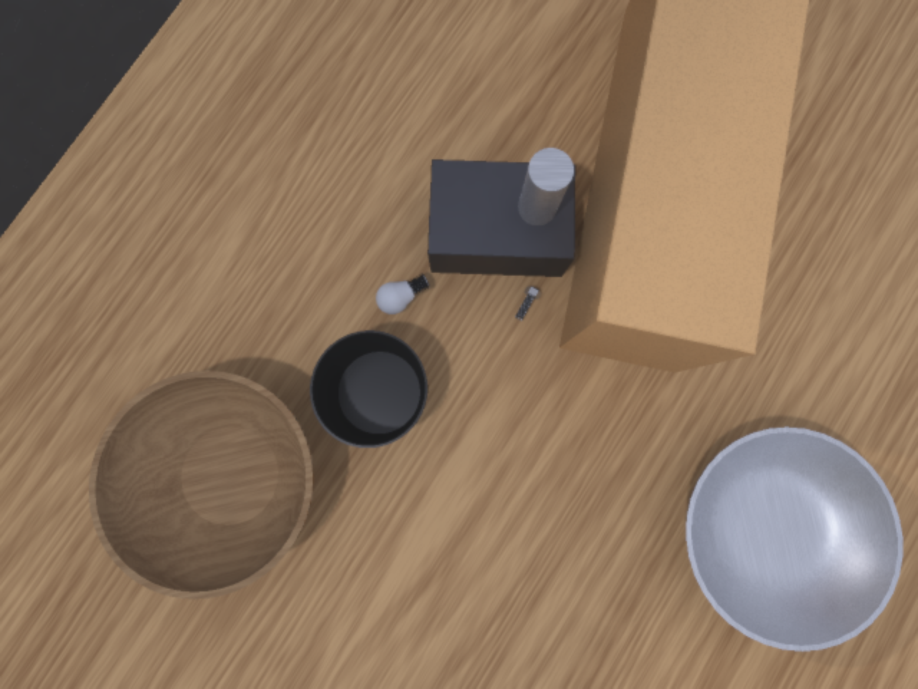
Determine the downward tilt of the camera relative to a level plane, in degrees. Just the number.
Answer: 83
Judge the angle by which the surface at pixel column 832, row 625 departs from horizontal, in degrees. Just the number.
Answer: 57
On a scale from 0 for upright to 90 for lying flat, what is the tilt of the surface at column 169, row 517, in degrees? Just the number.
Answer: 46
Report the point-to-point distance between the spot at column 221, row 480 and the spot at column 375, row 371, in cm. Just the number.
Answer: 12
